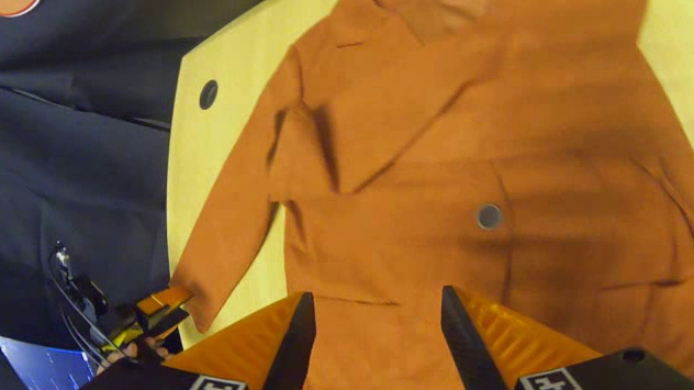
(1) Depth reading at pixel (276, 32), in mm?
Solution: 454 mm.
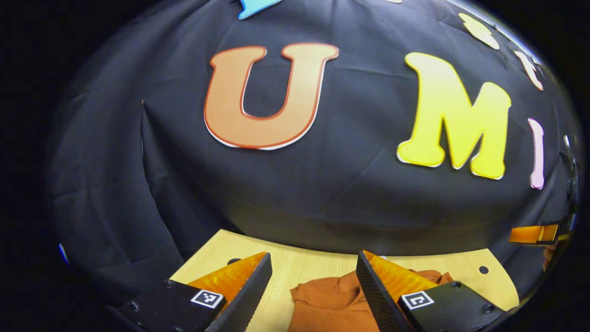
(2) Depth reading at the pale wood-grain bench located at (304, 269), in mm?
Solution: 384 mm.
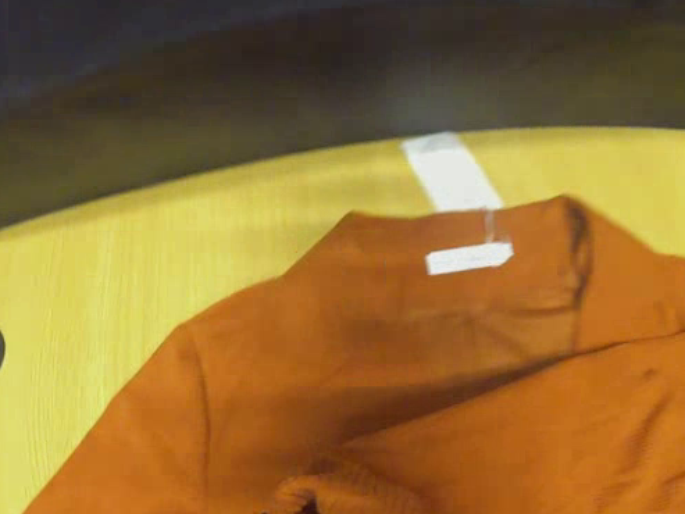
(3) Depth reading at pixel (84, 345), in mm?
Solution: 299 mm.
